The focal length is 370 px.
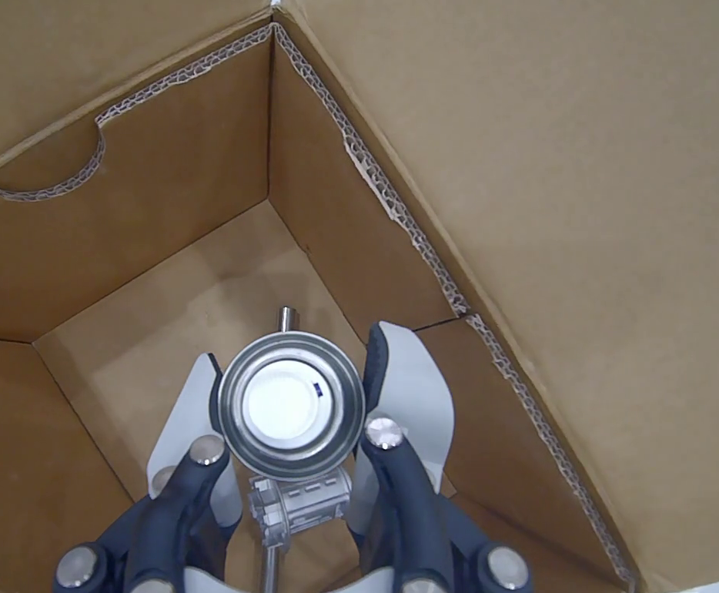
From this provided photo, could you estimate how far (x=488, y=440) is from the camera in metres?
0.20

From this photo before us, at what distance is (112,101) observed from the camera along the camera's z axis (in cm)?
13.6

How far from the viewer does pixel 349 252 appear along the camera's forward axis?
0.23 meters

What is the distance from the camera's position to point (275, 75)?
17.8 cm

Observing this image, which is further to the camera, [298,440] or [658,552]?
[658,552]

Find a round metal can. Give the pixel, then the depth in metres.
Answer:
[286,404], 0.099 metres

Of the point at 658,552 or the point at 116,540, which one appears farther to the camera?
the point at 658,552

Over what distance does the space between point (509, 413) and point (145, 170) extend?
0.680ft

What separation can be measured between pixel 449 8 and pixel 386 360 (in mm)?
128

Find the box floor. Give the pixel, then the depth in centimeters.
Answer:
[132,347], 25.8 centimeters

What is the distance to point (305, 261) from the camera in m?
0.30

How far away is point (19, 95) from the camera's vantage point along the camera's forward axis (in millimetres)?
115

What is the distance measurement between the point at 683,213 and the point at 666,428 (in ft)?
0.26

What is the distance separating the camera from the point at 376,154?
0.532 ft

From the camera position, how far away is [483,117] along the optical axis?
0.14 metres

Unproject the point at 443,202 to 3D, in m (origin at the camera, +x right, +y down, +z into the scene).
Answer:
(0.032, -0.035, 0.155)

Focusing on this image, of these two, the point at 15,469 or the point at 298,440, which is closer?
the point at 298,440

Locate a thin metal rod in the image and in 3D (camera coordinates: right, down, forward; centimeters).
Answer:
(290, 314), at (-5.4, 1.7, 28.0)

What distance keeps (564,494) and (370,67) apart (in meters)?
0.20

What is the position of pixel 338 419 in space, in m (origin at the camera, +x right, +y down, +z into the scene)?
(-0.006, 0.036, 0.103)
